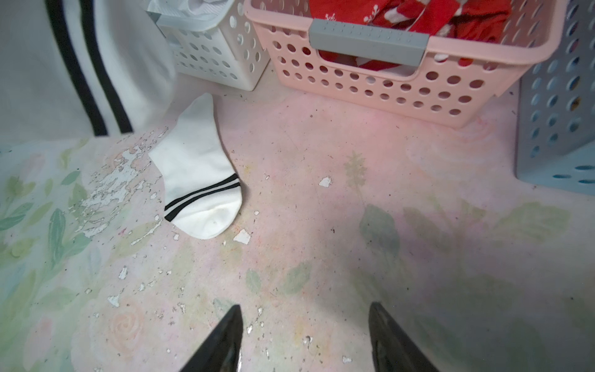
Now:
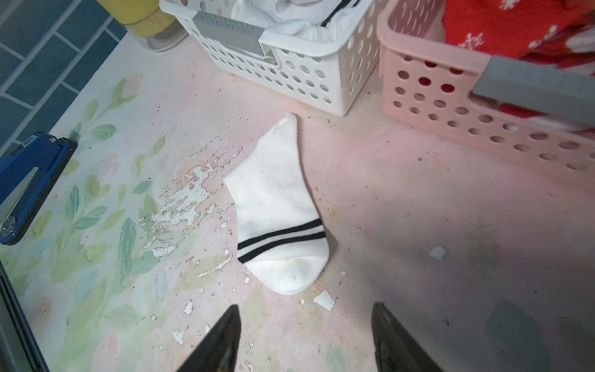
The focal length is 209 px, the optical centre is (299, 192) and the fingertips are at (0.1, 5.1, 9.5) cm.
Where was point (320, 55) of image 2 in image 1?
[205, 30]
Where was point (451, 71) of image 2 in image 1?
[300, 35]
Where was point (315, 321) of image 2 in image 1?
[235, 255]
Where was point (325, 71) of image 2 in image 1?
[219, 47]
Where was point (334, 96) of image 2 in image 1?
[236, 71]
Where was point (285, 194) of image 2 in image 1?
[205, 159]
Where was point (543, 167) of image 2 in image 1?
[392, 108]
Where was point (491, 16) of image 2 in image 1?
[339, 1]
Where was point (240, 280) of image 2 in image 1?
[170, 238]
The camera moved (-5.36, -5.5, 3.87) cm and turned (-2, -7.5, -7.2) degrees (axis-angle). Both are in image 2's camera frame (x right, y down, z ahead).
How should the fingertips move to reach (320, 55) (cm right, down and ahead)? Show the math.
In image 1: (205, 30)
Lens distortion: small
Corrected for the turn = (205, 30) rotated by (2, 7.5, 7.2) degrees = (255, 17)
Shift in x = 255 - 320 = -65 px
Pixels from centre = 255 - 299 = -44 px
Depth = (focal length × move right - pixels from centre × move ahead) / shift = (209 × (-5.36) - (-44) × 3.87) / (-65) = (-1120.24 - (-170.28)) / (-65) = -949.96 / (-65) = 14.6 cm
Right of the camera ≈ 1.5 cm
Down from the camera ≈ -8.9 cm
Offset = (right, down, depth) - fingertips = (1.5, -8.9, 14.6) - (0.1, 5.1, 9.5) = (1.4, -14.0, 5.1) cm
If I closed now, would that point be between the fingertips? no
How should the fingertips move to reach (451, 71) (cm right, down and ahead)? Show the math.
In image 1: (300, 35)
Lens distortion: small
Corrected for the turn = (300, 35) rotated by (2, 7.5, 7.2) degrees = (349, 24)
Shift in x = 349 - 451 = -102 px
Pixels from centre = 349 - 299 = 50 px
Depth = (focal length × move right - pixels from centre × move ahead) / shift = (209 × (-5.36) - 50 × 3.87) / (-102) = (-1120.24 - 193.5) / (-102) = -1313.74 / (-102) = 12.9 cm
Right of the camera ≈ 9.4 cm
Down from the camera ≈ -7.0 cm
Offset = (right, down, depth) - fingertips = (9.4, -7.0, 12.9) - (0.1, 5.1, 9.5) = (9.3, -12.1, 3.4) cm
If I closed now, would that point be between the fingertips? no
